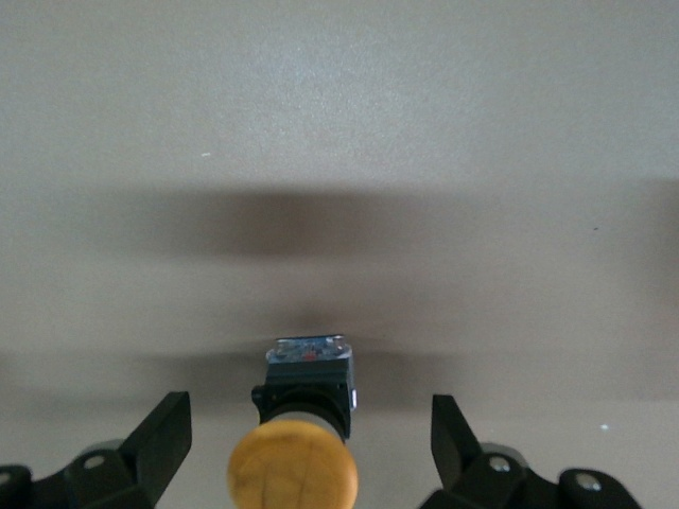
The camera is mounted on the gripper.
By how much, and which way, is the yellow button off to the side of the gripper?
Around 0.5 centimetres left.
